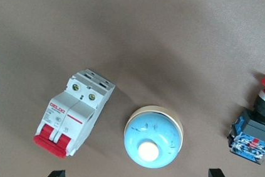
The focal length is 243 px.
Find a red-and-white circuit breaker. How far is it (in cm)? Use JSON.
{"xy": [73, 114], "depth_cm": 20.7}
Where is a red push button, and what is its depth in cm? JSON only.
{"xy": [264, 119], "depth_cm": 22.2}
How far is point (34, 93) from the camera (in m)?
0.281
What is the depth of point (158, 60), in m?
0.249
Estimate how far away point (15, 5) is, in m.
0.255
